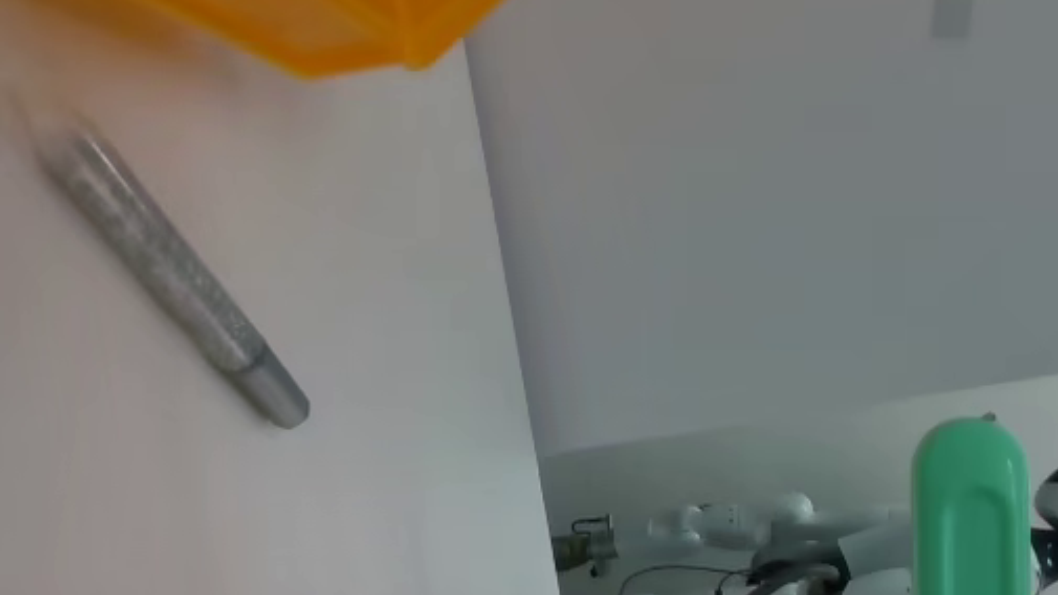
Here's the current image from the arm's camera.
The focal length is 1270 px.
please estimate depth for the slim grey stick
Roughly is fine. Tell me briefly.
Maybe 13 inches.
